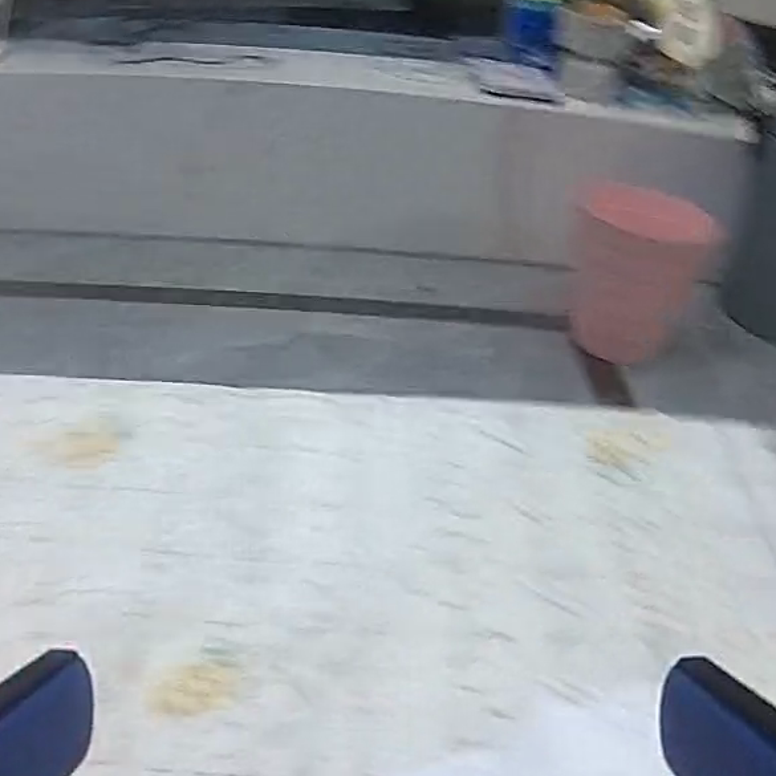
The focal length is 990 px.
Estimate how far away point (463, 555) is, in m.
0.487
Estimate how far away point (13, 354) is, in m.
1.339
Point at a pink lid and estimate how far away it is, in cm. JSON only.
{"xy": [634, 210], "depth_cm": 142.5}
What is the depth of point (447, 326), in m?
1.539
